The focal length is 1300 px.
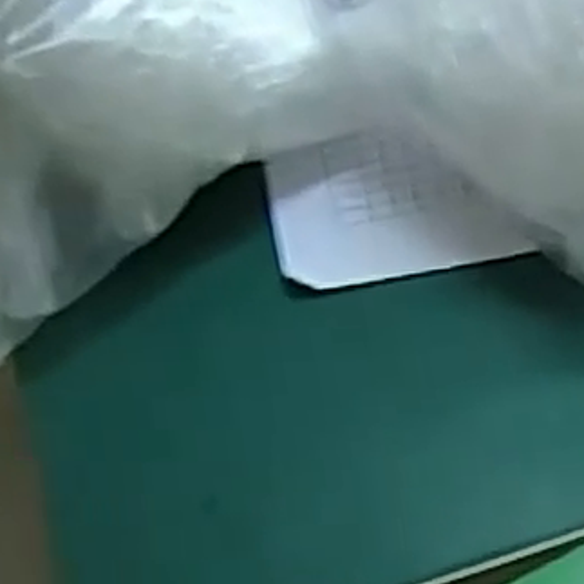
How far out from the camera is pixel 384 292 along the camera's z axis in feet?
1.315

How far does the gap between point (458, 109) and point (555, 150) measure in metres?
0.032

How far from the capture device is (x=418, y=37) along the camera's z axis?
0.375 m

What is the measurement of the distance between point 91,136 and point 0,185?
30 millimetres

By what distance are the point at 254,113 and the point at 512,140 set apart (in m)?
0.076

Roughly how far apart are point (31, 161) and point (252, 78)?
6.7 cm

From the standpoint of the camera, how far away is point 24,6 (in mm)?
346

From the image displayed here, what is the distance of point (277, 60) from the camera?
1.256 ft

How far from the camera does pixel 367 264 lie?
40.3 centimetres

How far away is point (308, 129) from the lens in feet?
1.320

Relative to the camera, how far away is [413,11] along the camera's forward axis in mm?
378

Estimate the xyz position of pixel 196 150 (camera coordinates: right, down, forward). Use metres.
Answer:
(-0.028, -0.041, 0.383)

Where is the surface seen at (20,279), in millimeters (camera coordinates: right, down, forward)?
(-78, -4, 382)

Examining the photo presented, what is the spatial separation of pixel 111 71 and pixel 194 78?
0.023m

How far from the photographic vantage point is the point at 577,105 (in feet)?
1.129

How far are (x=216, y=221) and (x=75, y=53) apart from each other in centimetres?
7.9

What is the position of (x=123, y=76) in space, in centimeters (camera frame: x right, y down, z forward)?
(-4.6, -5.9, 36.3)

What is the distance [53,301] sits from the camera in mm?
385
